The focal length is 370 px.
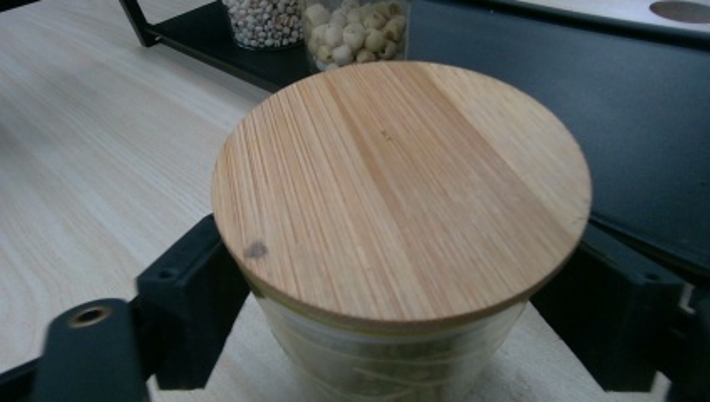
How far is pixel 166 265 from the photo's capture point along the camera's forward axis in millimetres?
68

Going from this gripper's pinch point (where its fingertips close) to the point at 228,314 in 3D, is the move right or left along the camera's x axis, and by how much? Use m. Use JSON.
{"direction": "left", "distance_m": 0.036}

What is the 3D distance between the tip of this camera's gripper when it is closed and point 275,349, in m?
0.074

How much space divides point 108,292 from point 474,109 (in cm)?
17.6

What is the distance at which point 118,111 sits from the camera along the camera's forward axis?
0.274 meters

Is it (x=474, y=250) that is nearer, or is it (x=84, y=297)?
(x=474, y=250)

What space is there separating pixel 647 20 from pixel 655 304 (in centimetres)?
39.1

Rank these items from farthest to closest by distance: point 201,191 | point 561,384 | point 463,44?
point 463,44
point 201,191
point 561,384

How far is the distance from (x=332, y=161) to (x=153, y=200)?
17.1cm

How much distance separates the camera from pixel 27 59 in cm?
34.7

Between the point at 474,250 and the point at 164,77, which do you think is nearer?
the point at 474,250

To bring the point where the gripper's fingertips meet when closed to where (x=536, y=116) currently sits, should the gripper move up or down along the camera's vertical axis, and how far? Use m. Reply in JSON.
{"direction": "up", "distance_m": 0.026}

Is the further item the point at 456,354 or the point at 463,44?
the point at 463,44

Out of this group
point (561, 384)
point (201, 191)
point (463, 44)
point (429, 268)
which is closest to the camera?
point (429, 268)

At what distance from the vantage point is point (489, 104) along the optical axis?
0.087 metres

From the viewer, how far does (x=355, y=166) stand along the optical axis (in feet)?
0.245

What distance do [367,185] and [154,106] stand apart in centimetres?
26.7

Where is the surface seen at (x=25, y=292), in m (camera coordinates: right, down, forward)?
(-0.154, 0.043, 0.169)

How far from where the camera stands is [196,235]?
77mm

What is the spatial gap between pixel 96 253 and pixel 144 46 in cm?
25.3

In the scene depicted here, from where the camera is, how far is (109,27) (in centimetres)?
39.1

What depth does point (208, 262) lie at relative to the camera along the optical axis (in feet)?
0.231

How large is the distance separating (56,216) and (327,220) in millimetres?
212

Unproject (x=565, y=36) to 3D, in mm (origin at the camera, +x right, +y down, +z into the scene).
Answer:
(181, -142, 310)

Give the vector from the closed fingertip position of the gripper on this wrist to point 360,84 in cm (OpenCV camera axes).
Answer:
(-0.7, -3.7, -1.6)

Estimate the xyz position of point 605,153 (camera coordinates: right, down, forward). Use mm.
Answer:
(145, -27, 209)

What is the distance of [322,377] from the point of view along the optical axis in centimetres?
7.9
